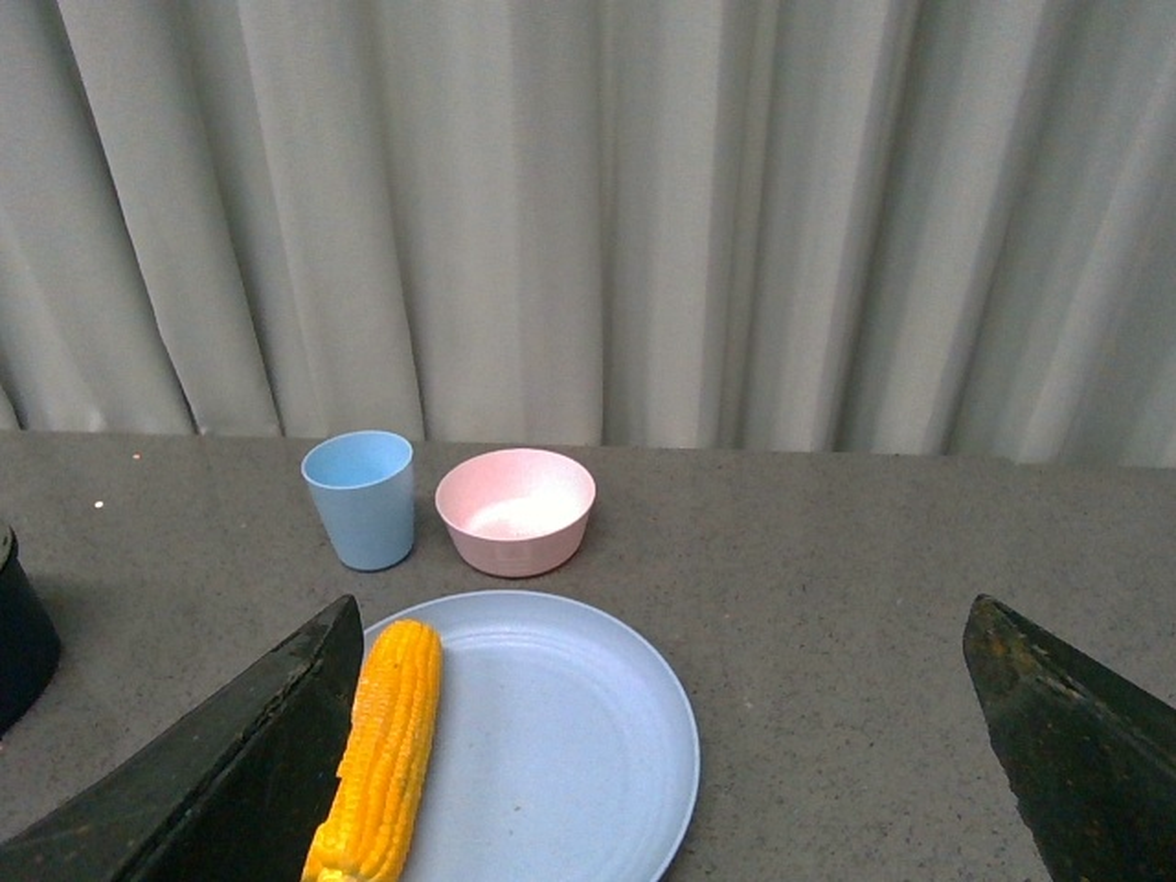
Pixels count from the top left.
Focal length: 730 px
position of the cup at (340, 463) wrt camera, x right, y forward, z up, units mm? (-185, 543, -10)
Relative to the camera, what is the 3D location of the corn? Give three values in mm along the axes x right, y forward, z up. (-98, 311, -169)
